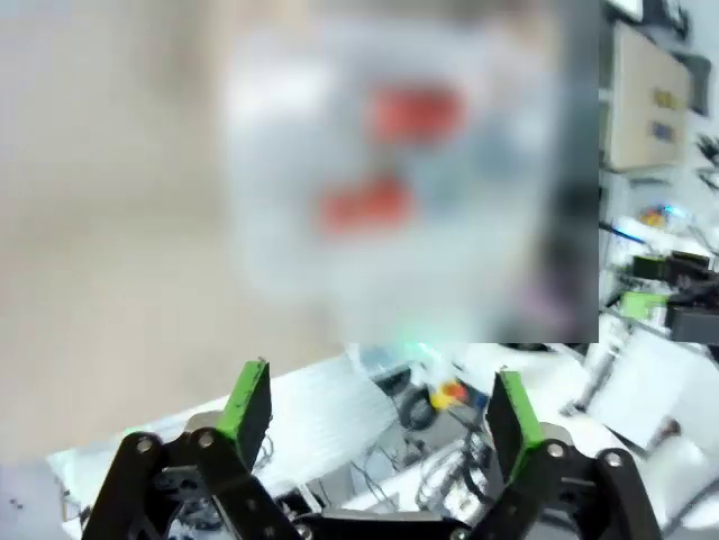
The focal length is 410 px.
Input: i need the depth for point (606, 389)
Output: 167.6 cm.
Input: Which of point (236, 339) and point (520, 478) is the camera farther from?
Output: Point (236, 339) is further.
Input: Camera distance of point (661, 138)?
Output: Around 166.9 cm.
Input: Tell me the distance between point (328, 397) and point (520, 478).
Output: Roughly 87.5 cm in a straight line.
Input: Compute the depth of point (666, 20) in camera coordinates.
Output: 204.8 cm from the camera.
